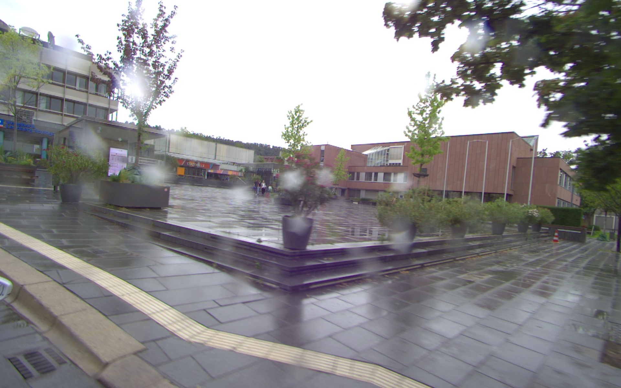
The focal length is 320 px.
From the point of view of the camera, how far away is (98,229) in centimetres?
732

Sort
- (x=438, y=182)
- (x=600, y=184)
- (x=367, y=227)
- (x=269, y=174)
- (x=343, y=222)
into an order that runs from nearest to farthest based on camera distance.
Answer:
(x=600, y=184), (x=367, y=227), (x=343, y=222), (x=438, y=182), (x=269, y=174)

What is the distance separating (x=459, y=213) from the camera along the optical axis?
12.0 meters

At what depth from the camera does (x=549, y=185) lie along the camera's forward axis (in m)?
34.8

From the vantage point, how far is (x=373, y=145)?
72403 mm

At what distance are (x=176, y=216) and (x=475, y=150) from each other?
3779 cm

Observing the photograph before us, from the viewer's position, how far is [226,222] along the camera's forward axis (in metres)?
8.92

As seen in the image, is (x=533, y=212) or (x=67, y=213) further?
(x=533, y=212)

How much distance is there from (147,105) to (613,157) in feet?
37.7

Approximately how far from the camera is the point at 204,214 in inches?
413

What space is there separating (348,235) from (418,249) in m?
1.98

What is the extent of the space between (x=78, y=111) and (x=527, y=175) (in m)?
61.6

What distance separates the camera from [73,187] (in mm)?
9897

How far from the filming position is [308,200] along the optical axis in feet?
19.3

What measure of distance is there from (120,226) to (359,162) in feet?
196

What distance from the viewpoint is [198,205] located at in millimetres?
14759

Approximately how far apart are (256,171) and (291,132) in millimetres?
37163

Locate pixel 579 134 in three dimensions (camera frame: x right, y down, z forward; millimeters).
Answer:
(2711, -666, 3233)

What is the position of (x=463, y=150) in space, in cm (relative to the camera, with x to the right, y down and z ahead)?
(1859, -620, 3916)

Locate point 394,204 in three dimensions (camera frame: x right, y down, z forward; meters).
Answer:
(2.37, 0.05, 9.20)

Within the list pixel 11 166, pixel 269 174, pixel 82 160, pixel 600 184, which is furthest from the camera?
pixel 269 174

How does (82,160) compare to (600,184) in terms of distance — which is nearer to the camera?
(600,184)

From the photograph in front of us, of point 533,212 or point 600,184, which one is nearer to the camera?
point 600,184
